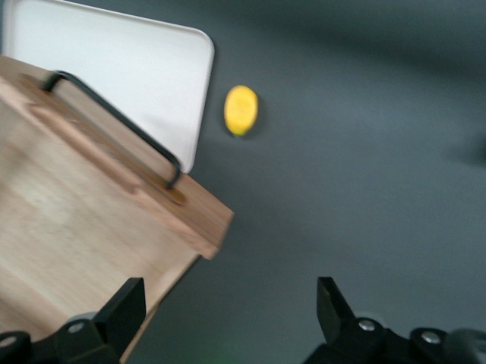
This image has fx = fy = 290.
vertical distance from gripper axis to the dark metal bar handle at x=58, y=75 (gripper frame)?
A: up by 5.5 in
B: down by 5.5 in
Answer:
A
what's the side-to-side gap from the fingers to the dark metal bar handle at x=58, y=75
A: right by 6.9 in
B: left by 6.9 in
Answer:
B
